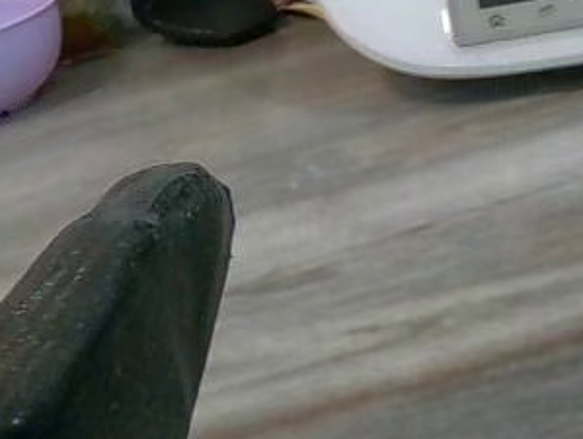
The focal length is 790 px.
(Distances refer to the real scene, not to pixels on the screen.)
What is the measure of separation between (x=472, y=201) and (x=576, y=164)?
4.8 centimetres

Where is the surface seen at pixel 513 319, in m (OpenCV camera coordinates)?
(0.071, 0.032, 0.249)

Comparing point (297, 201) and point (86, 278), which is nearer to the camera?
point (86, 278)

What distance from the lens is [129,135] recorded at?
1.571 ft

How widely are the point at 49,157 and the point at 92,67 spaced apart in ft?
0.545

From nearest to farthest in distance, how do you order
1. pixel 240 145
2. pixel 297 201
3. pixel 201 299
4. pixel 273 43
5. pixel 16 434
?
1. pixel 16 434
2. pixel 201 299
3. pixel 297 201
4. pixel 240 145
5. pixel 273 43

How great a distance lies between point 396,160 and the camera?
14.36 inches

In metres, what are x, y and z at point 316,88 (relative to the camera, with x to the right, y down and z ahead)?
(0.016, -0.078, 0.470)

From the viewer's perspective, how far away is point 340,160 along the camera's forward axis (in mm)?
380

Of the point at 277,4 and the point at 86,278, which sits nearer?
the point at 86,278

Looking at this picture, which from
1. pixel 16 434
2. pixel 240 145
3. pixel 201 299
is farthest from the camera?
pixel 240 145

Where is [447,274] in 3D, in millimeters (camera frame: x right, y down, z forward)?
(56, 19, 279)

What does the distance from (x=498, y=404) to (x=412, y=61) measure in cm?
21.2

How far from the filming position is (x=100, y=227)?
81 mm

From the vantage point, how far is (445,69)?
1.254ft

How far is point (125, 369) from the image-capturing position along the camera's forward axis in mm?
73

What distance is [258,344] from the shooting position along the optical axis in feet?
0.905

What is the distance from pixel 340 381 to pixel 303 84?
0.882 feet

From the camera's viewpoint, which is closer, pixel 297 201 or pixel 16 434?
pixel 16 434

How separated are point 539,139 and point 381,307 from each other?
12.6 centimetres

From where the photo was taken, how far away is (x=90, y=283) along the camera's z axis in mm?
73

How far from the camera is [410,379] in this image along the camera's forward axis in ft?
0.787

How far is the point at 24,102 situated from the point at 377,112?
0.277 metres
